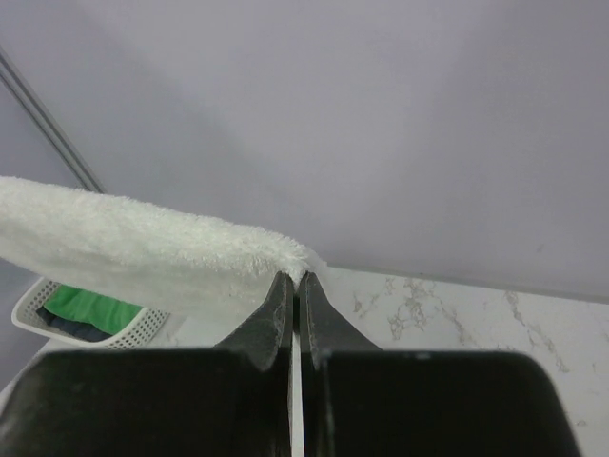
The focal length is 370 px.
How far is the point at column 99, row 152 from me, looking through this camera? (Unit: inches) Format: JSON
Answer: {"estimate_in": 33.4}
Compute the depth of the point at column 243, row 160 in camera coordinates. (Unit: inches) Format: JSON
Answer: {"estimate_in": 27.2}
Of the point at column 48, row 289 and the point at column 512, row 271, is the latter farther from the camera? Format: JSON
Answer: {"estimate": false}
